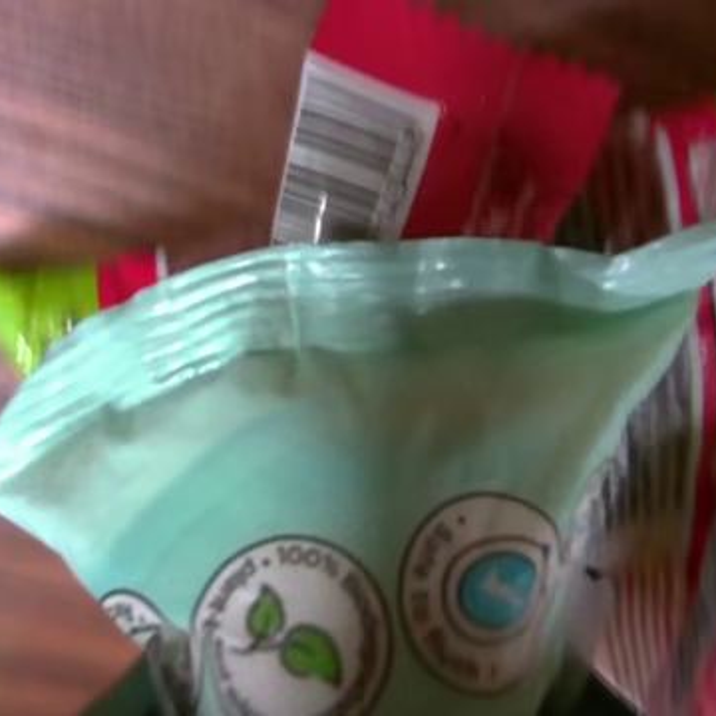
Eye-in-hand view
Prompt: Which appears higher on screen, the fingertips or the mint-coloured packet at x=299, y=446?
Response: the mint-coloured packet at x=299, y=446

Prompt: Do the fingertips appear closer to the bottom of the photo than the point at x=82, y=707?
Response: no

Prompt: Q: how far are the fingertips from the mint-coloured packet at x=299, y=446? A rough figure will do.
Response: 4 centimeters

